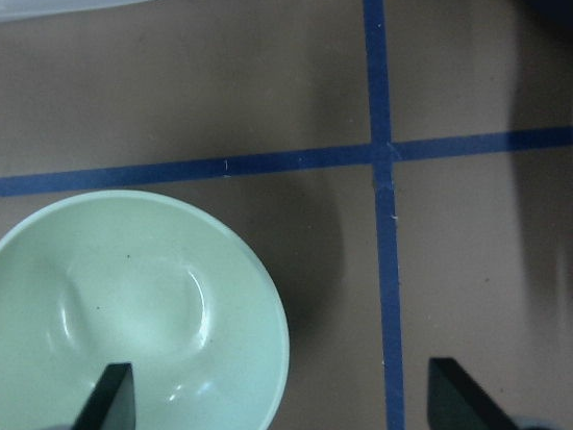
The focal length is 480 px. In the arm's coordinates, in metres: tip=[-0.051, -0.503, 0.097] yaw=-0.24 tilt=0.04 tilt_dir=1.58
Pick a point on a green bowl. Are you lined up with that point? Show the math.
Green bowl: pixel (122, 275)
Going straight down, the gripper lands at: (272, 332)
Offset right in the picture ≈ -0.074 m
Offset up in the picture ≈ 0.013 m
Picture right, in the arm's axes = (cos(yaw), sin(yaw)) = (cos(-0.24), sin(-0.24)) = (0.971, -0.238)
Picture up, in the arm's axes = (-sin(yaw), cos(yaw)) = (0.238, 0.971)
Move = offset right × picture right + offset up × picture up = -0.074 × (0.971, -0.238) + 0.013 × (0.238, 0.971) = (-0.069, 0.030) m
Goal = tip + move = (-0.051, -0.503) + (-0.069, 0.030) = (-0.120, -0.473) m
Length of the move = √((-0.069)² + 0.030²) = 0.075 m
Lined up (within 0.02 m)? 0.075 ≥ 0.02, so no
